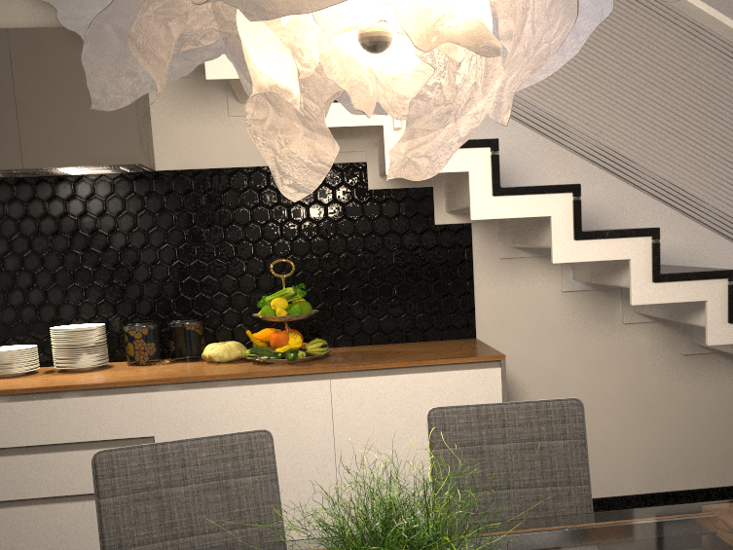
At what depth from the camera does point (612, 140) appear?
305 cm

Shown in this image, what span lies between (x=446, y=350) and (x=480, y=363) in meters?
0.24

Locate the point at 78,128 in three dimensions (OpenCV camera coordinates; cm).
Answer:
(-112, -56, 350)

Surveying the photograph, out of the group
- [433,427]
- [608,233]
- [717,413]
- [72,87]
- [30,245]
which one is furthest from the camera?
[717,413]

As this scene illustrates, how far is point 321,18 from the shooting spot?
1.25 meters

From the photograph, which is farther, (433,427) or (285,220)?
(285,220)

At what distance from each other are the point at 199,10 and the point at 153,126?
2538mm

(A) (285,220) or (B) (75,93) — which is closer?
(B) (75,93)

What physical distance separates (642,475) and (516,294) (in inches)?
43.5

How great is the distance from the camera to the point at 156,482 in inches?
80.7

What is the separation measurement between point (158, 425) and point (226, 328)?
27.7 inches

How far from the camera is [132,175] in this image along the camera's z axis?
3856mm

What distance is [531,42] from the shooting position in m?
1.33

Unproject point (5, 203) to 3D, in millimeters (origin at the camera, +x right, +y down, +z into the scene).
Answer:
(-1540, -297, 3824)

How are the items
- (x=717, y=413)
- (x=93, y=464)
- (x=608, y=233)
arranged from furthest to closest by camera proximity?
(x=717, y=413)
(x=608, y=233)
(x=93, y=464)

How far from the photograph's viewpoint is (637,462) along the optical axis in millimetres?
4086

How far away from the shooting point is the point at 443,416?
228 cm

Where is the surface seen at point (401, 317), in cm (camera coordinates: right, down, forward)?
(16, 20, 396)

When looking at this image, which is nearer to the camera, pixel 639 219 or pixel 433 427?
pixel 433 427

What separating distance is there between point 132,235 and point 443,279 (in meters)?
1.39

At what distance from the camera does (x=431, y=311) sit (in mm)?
3967

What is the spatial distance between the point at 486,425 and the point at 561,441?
0.68 feet

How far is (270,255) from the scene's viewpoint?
3.91 m
